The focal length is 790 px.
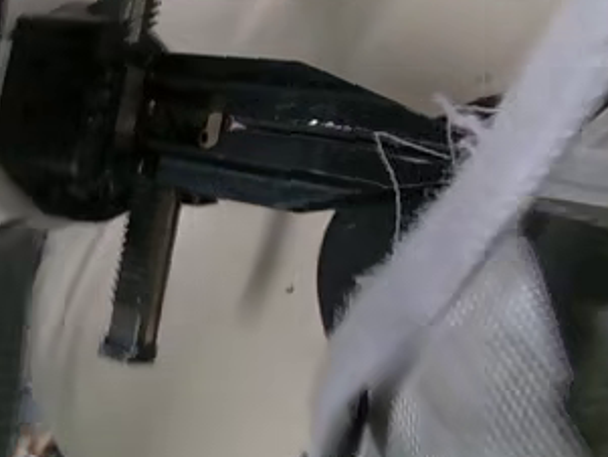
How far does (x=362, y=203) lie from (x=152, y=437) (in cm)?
13.9

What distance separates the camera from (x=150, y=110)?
0.17m

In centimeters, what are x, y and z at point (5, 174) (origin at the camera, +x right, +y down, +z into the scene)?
(-6.7, -1.2, 17.0)

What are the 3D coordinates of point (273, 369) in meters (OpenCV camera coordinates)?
(-0.009, 0.040, 0.231)

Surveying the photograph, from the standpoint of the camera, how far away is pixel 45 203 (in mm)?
176

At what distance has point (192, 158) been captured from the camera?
0.17 metres

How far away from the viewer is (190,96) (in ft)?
0.56

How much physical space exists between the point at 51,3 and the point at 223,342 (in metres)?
0.12

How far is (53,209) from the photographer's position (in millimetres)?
177

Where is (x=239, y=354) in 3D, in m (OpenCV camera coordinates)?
(-0.020, 0.038, 0.243)

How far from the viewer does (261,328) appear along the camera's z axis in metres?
0.24

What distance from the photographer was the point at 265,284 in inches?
9.63

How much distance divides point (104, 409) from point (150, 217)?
118 mm

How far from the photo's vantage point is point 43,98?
16.3 centimetres

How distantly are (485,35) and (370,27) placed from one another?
4.5cm

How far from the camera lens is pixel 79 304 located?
31.8cm
